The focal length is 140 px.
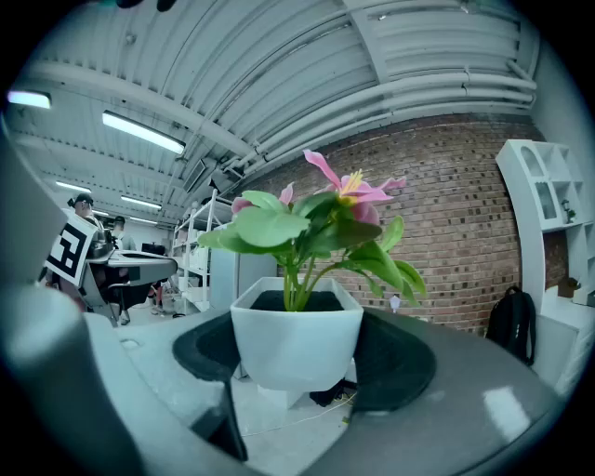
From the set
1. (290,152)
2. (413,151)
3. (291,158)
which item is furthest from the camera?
(291,158)

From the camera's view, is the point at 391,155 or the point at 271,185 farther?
the point at 271,185

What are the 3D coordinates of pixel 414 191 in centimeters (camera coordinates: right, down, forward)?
(96.2, -38.2, 93.3)

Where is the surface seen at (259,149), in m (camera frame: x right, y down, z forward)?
(-0.465, -1.079, 1.523)

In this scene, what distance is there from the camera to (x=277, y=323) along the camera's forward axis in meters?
0.062

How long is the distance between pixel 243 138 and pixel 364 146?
1672mm

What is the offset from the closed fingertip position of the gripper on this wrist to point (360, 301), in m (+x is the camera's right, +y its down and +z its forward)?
(0.530, 0.488, 0.952)

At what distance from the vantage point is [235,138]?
5.327ft

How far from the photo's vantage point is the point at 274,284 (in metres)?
0.104

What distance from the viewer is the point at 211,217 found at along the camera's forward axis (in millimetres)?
1453

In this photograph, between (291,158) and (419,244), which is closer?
(419,244)

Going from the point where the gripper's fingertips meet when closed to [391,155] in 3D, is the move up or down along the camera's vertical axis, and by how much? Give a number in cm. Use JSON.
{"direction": "up", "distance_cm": 82.0}

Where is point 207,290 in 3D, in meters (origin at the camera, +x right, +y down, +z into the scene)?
(-1.026, 0.609, 1.383)

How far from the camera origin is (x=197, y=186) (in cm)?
247.4

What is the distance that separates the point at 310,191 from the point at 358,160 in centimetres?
60.0

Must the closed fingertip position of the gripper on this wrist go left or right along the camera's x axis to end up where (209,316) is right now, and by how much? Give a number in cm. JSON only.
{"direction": "left", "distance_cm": 3.9}

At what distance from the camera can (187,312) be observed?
68.80 inches

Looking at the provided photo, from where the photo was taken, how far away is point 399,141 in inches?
40.43

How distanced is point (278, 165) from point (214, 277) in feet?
5.601

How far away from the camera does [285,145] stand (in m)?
1.485

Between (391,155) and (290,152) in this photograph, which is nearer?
(391,155)

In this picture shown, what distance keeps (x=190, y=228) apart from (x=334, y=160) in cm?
233.6

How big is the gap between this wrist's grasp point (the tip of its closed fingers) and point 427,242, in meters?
1.228

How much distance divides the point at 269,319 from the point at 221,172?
2.544 meters

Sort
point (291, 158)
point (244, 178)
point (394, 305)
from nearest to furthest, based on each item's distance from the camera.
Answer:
point (394, 305) < point (291, 158) < point (244, 178)

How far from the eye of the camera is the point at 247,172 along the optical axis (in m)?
1.928

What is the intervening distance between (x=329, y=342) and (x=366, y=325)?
24mm
